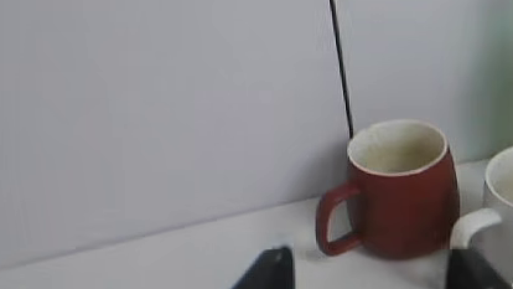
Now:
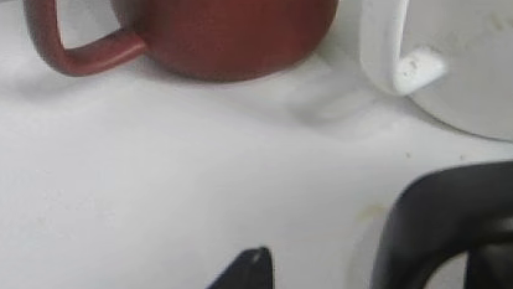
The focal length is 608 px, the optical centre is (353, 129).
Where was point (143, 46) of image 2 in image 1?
[360, 240]
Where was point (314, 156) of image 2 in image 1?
out of view
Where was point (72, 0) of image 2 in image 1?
hidden
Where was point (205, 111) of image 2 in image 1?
[384, 275]
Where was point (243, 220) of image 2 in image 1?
out of view
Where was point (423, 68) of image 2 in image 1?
hidden
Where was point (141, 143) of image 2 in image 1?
out of view
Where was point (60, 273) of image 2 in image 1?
out of view
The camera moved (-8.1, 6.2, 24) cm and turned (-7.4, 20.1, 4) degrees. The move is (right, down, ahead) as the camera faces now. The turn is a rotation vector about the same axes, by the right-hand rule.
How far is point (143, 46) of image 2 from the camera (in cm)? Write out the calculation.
Same point in image 1: (360, 240)
Lens distortion: small
Corrected for the turn = (360, 240) rotated by (7.4, -20.1, -4) degrees = (145, 171)
Shift in y = 171 - 46 = 125 px
Pixels from centre = 171 - 129 = 42 px
Depth = (focal length · move down - pixels from centre · move ahead) / shift = (608 · 6.2 - 42 · 24) / 125 = (3769.6 - 1008) / 125 = 2761.6 / 125 = 22.1 cm
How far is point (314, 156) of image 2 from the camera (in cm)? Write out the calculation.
Same point in image 1: out of view, so can't triangulate
Estimated depth ≈ 20.1 cm
